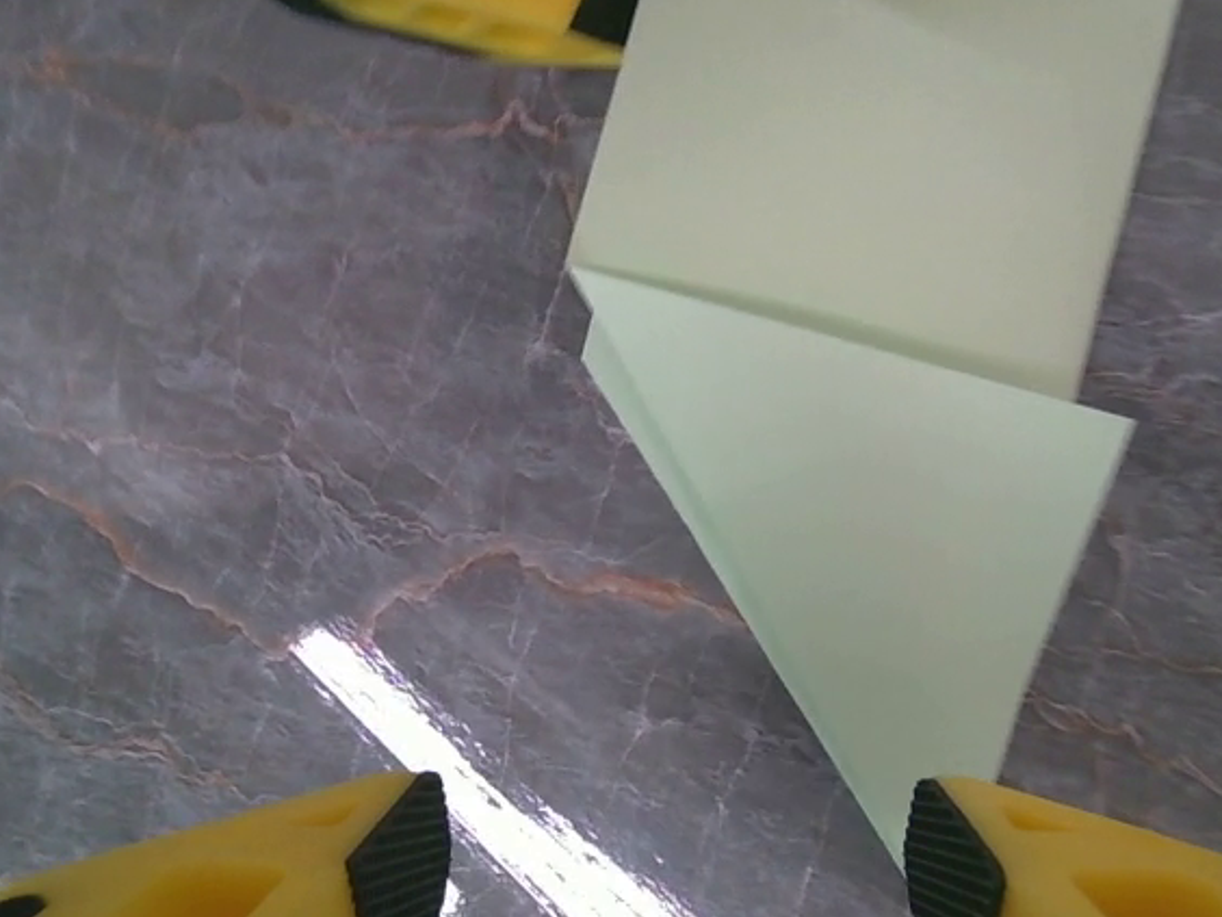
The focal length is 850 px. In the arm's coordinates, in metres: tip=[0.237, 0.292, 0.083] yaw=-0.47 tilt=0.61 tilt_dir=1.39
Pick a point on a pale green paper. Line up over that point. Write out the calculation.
Pale green paper: at (891, 163)
Going straight down, the gripper lands at: (751, 726)
Error right in the image ≈ 0.028 m
Error up in the image ≈ 0.105 m
Image right, in the arm's axes = (cos(yaw), sin(yaw)) = (cos(-0.47), sin(-0.47)) = (0.892, -0.453)
Image up, in the arm's axes = (-sin(yaw), cos(yaw)) = (0.453, 0.892)
Move = error right × image right + error up × image up = 0.028 × (0.892, -0.453) + 0.105 × (0.453, 0.892) = (0.073, 0.081) m
New position = tip + move = (0.237, 0.292) + (0.073, 0.081) = (0.310, 0.373) m
Length of the move = √(0.073² + 0.081²) = 0.109 m
Lined up already (within 0.02 m)? 0.109 ≥ 0.02, so no
